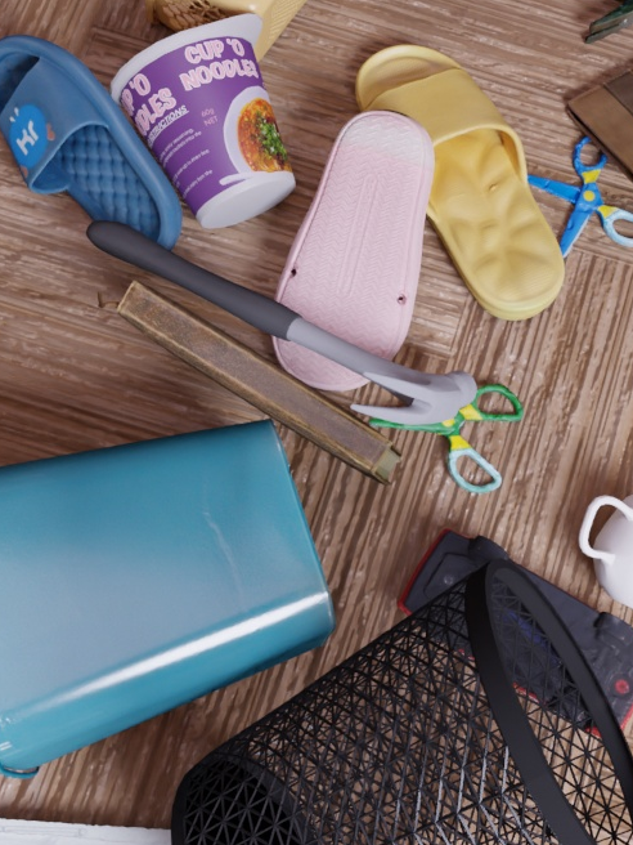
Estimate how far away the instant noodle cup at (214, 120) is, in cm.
92.4
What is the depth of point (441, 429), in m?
0.909
